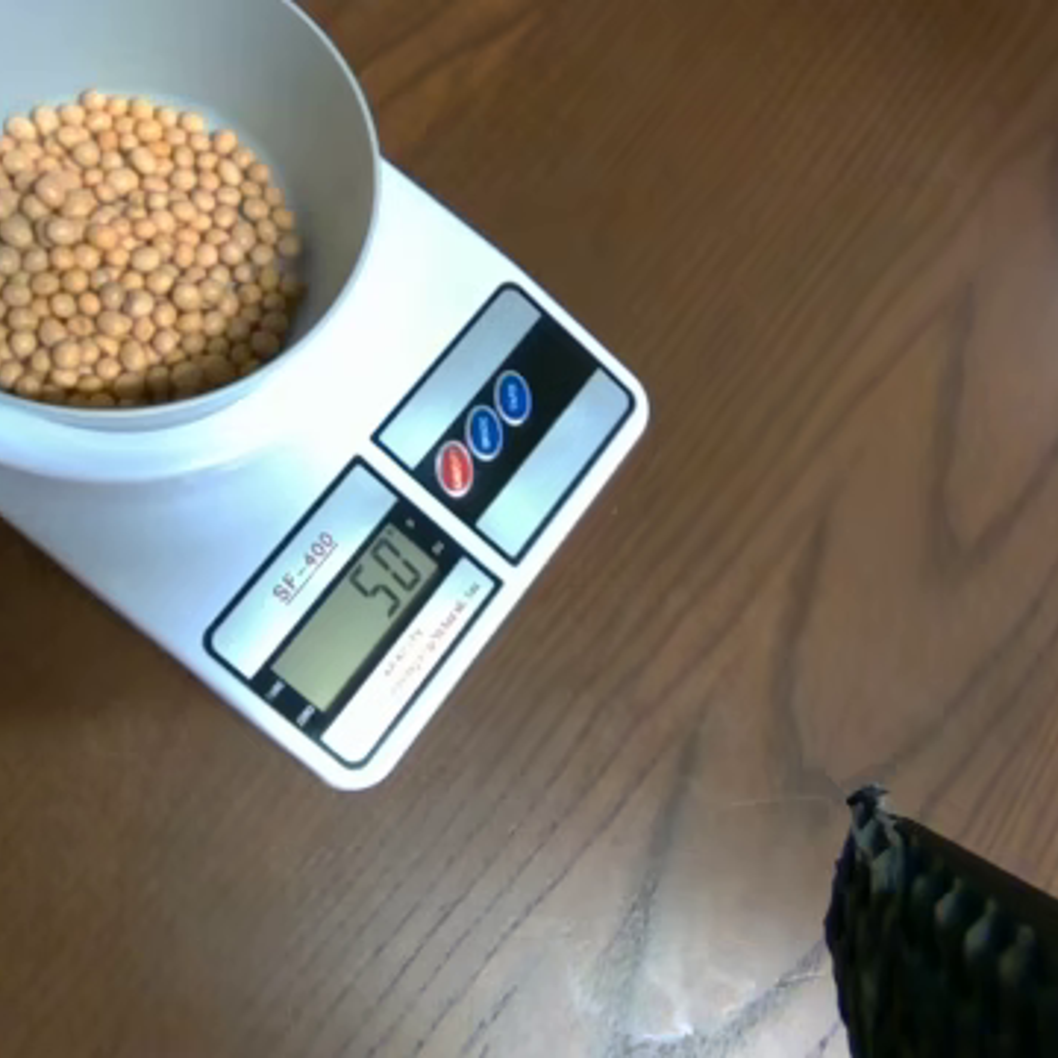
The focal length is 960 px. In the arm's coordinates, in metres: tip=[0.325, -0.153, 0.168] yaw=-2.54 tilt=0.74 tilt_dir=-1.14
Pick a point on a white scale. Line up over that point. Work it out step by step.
White scale: at (324, 559)
Going straight down, the gripper lands at: (284, 820)
Offset right in the picture ≈ 0.007 m
Offset up in the picture ≈ 0.068 m
Picture right, in the arm's axes = (cos(yaw), sin(yaw)) = (cos(-2.54), sin(-2.54)) = (-0.824, -0.566)
Picture up, in the arm's axes = (-sin(yaw), cos(yaw)) = (0.566, -0.824)
Move = offset right · picture right + offset up · picture up = 0.007 · (-0.824, -0.566) + 0.068 · (0.566, -0.824) = (0.033, -0.060) m
New position = tip + move = (0.325, -0.153) + (0.033, -0.060) = (0.358, -0.213) m
Distance to move = √(0.033² + (-0.060)²) = 0.068 m
Lined up to begin with (within 0.02 m)? 0.068 ≥ 0.02, so no
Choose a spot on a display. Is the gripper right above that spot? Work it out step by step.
Display: at (368, 601)
Going straight down, the gripper lands at: (284, 820)
Offset right in the picture ≈ 0.020 m
Offset up in the picture ≈ 0.058 m
Picture right, in the arm's axes = (cos(yaw), sin(yaw)) = (cos(-2.54), sin(-2.54)) = (-0.824, -0.566)
Picture up, in the arm's axes = (-sin(yaw), cos(yaw)) = (0.566, -0.824)
Move = offset right · picture right + offset up · picture up = 0.020 · (-0.824, -0.566) + 0.058 · (0.566, -0.824) = (0.016, -0.059) m
New position = tip + move = (0.325, -0.153) + (0.016, -0.059) = (0.341, -0.212) m
Distance to move = √(0.016² + (-0.059)²) = 0.061 m
Lined up (within 0.02 m)? 0.061 ≥ 0.02, so no
